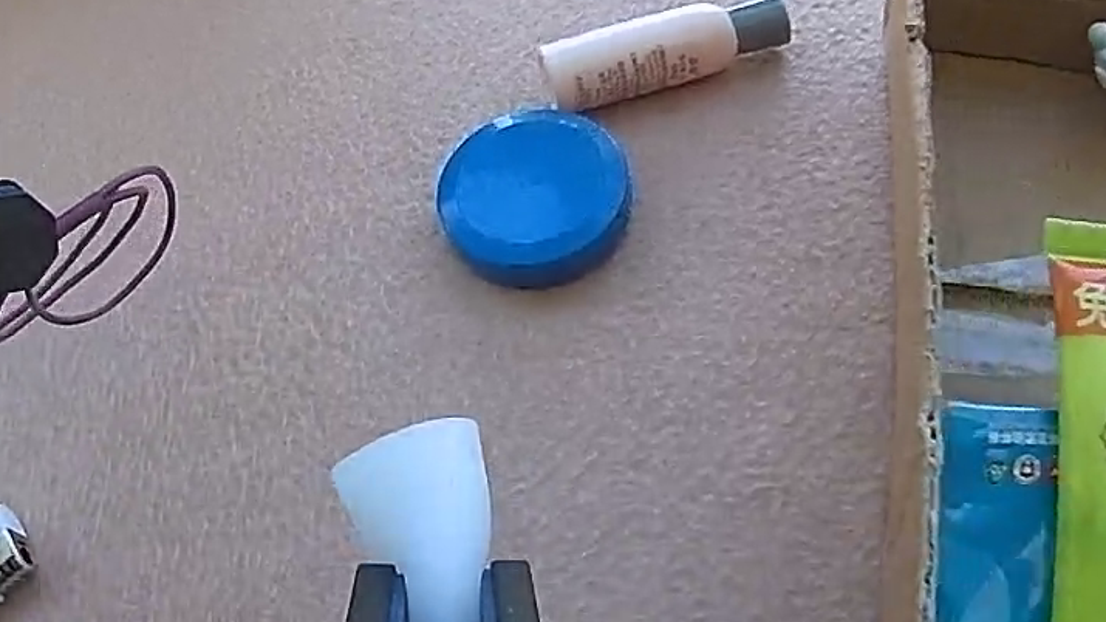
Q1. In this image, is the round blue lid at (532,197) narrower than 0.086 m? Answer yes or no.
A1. Yes

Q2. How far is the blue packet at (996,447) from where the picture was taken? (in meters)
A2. Roughly 0.149 m.

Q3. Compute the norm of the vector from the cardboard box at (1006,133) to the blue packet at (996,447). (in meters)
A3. 0.113 m

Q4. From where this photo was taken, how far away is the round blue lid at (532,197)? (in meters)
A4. It's roughly 0.237 m from the lens.

